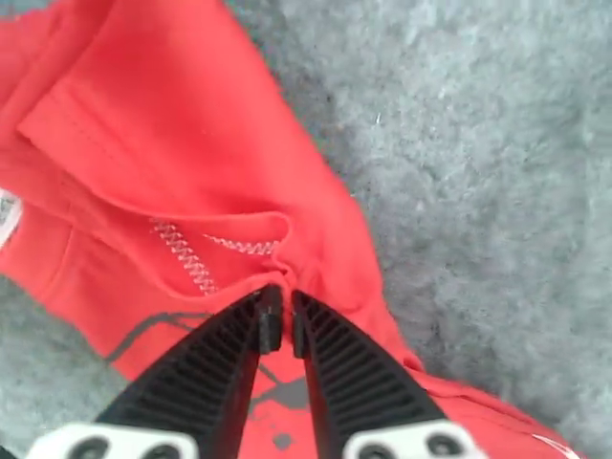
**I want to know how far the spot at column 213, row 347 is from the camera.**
Around 10.1 cm.

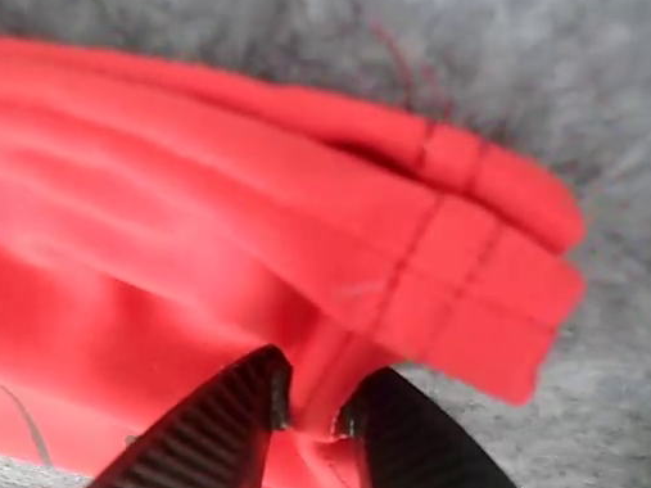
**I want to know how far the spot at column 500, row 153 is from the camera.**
Around 7.4 cm.

